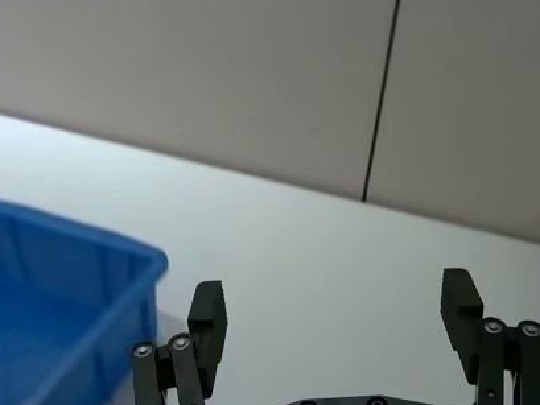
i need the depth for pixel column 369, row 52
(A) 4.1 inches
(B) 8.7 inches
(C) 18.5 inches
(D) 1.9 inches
(C)
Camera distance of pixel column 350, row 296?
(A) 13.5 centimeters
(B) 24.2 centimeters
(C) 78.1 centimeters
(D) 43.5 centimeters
(D)
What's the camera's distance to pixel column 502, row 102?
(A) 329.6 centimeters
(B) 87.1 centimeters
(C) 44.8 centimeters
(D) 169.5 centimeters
(C)
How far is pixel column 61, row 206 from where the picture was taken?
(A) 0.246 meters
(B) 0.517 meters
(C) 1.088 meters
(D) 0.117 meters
(B)
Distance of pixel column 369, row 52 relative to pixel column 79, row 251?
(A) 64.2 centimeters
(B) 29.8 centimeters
(B)
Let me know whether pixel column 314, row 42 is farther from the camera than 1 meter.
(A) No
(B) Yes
(A)
